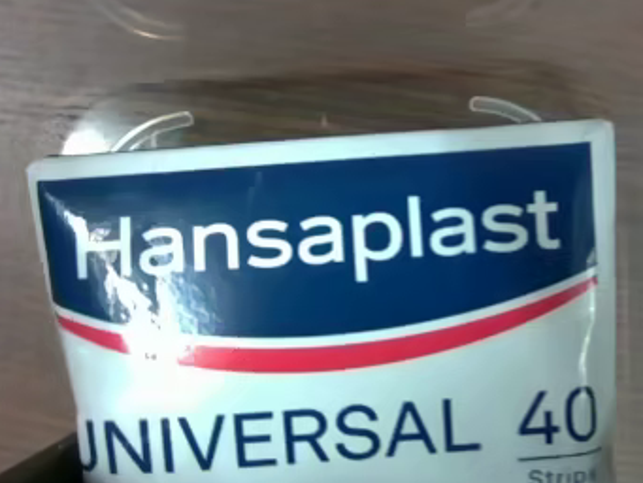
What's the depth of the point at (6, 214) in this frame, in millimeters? 129 mm
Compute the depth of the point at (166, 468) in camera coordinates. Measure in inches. 3.2 in
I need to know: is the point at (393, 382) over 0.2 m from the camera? Nope
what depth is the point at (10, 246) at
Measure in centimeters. 13.0 cm
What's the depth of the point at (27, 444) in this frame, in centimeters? 13.5 cm
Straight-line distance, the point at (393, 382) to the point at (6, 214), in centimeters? 9.0 cm
